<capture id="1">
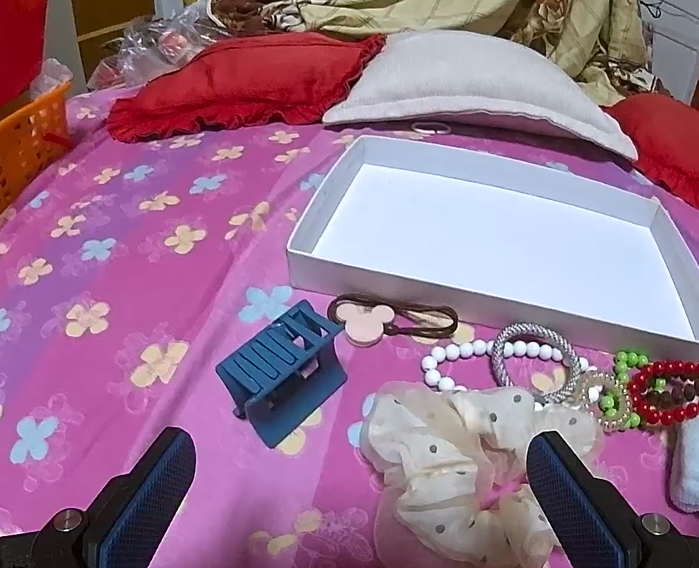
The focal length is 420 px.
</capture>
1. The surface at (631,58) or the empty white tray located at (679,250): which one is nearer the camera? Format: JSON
{"estimate": "empty white tray located at (679,250)"}
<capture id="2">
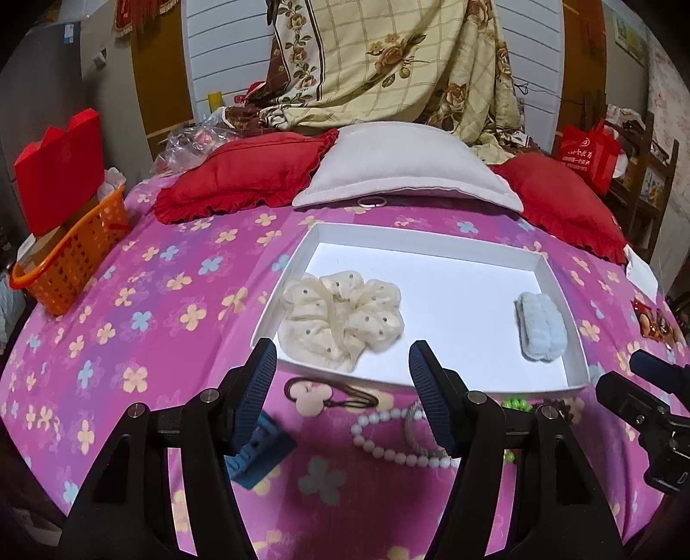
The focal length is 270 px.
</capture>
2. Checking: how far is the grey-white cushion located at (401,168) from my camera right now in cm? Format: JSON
{"estimate_cm": 41.6}
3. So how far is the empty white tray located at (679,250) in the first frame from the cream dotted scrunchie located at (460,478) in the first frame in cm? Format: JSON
{"estimate_cm": 33.1}
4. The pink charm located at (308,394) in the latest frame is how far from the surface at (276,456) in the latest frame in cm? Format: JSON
{"estimate_cm": 6.3}
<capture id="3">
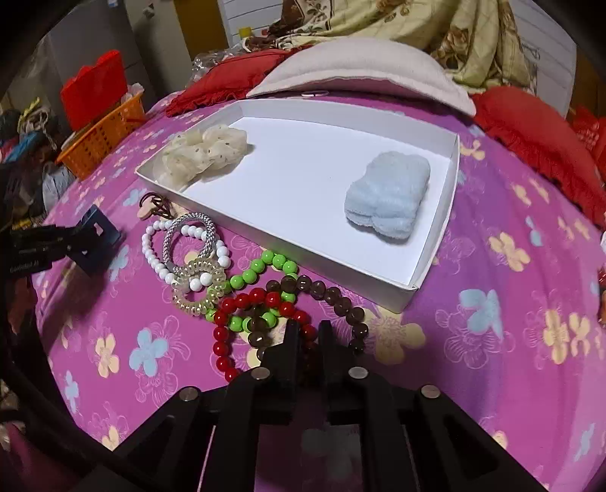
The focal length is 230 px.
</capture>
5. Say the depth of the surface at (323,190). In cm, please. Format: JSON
{"estimate_cm": 19.2}
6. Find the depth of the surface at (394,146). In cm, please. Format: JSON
{"estimate_cm": 22.2}
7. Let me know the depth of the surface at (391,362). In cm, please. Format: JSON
{"estimate_cm": 11.6}
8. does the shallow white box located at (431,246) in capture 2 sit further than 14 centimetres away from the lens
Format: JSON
{"estimate": true}
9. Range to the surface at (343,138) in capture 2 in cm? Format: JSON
{"estimate_cm": 49.1}
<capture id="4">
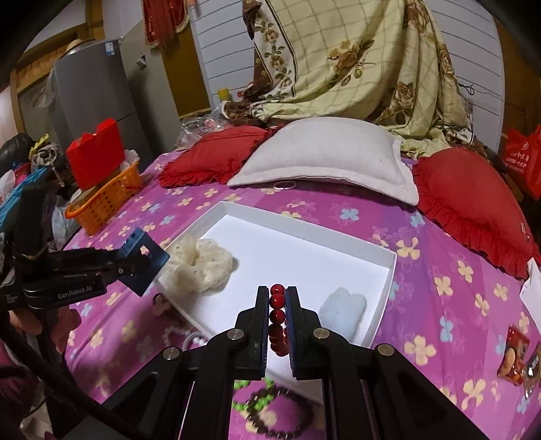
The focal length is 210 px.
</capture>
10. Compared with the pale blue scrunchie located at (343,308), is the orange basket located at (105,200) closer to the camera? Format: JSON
{"estimate": false}
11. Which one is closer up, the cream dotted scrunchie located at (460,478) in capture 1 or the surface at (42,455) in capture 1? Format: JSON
{"estimate": "cream dotted scrunchie located at (460,478) in capture 1"}
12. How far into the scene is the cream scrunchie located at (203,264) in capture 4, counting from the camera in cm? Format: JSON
{"estimate_cm": 29.4}
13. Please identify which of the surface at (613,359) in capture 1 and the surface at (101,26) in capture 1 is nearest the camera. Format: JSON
{"estimate": "surface at (613,359) in capture 1"}
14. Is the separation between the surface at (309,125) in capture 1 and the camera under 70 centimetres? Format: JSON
{"estimate": true}
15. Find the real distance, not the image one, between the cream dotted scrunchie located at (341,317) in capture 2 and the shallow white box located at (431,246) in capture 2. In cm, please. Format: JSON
{"estimate_cm": 17.9}
